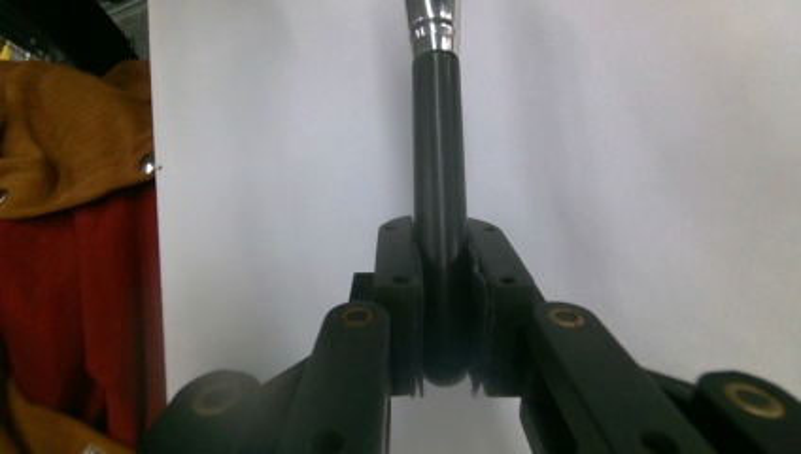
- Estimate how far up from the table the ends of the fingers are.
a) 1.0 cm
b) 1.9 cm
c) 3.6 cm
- c
